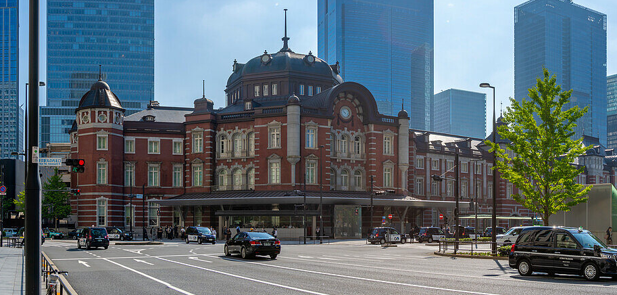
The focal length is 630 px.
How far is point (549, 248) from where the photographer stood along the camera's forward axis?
22.5m

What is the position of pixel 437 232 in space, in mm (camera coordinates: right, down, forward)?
(12601, 8281, 61995)

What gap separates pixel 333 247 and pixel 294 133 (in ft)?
74.4

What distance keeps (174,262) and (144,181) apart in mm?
47225

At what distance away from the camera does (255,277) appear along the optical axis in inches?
864

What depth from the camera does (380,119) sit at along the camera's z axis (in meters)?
75.8

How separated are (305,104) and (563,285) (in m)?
56.4

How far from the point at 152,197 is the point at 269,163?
1579 cm

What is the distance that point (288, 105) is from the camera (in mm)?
69222

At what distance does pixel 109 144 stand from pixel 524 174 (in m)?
49.4

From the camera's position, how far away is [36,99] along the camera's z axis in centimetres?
1061

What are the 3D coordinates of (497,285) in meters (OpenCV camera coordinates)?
(5.77, 4.21, 19.50)

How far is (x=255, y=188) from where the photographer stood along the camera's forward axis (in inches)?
2792

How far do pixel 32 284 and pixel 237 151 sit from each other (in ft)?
207

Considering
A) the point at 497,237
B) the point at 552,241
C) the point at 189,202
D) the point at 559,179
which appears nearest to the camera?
the point at 552,241

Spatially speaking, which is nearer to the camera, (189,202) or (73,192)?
(73,192)

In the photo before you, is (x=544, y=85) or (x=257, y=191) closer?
(x=544, y=85)

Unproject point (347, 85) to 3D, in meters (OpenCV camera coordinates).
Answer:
(4.53, -7.16, 73.05)

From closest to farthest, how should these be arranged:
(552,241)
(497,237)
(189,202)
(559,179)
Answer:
(552,241), (559,179), (497,237), (189,202)

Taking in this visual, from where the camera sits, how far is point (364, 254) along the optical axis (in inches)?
1515

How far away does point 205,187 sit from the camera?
74.4 m

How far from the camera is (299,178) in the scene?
6949 centimetres

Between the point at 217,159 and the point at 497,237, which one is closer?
the point at 497,237
